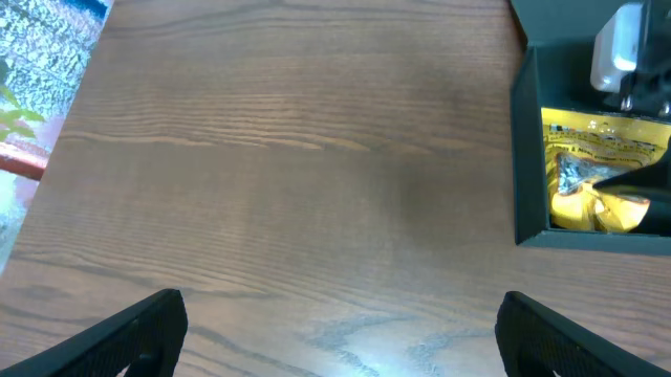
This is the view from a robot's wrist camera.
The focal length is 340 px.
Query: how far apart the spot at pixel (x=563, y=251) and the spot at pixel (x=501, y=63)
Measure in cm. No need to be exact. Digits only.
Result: 23
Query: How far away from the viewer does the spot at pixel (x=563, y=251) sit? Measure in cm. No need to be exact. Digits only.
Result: 33
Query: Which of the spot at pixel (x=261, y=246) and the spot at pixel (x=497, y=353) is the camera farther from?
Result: spot at pixel (x=261, y=246)
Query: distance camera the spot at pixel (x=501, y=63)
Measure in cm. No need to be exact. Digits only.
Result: 41
